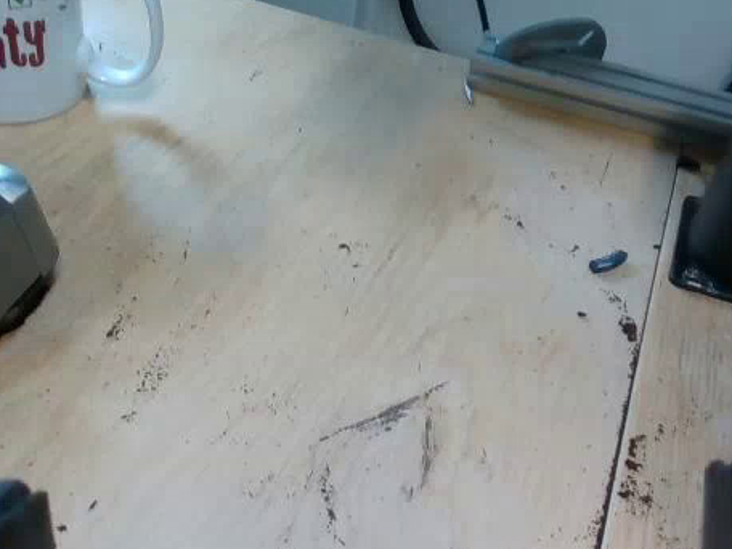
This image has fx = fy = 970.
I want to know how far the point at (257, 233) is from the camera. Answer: Maybe 474mm.
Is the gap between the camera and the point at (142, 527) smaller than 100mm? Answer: no
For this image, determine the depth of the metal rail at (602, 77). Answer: Somewhere near 593mm.
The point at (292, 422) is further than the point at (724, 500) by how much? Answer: 273mm, approximately.
